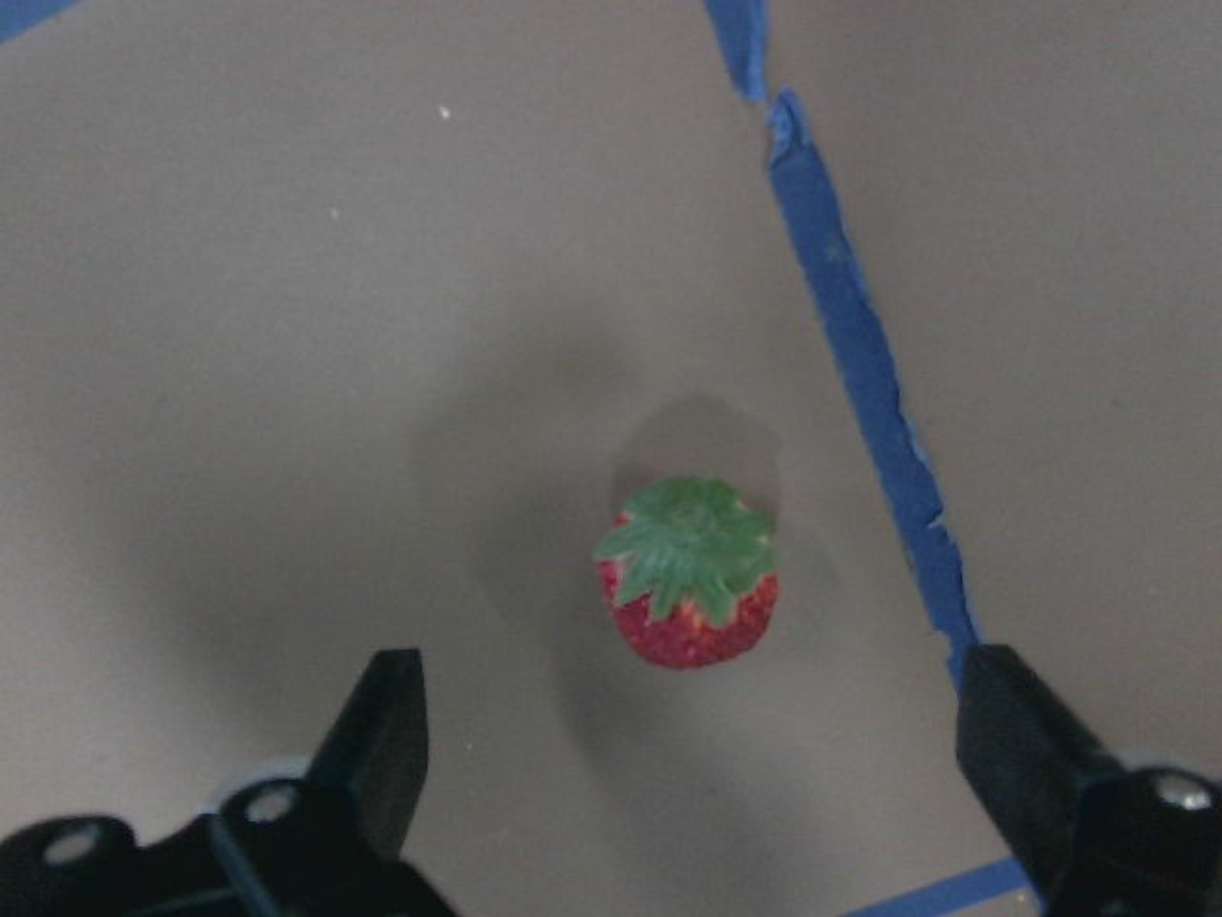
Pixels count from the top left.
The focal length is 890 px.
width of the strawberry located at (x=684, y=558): 3 centimetres
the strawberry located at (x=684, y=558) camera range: 15 centimetres
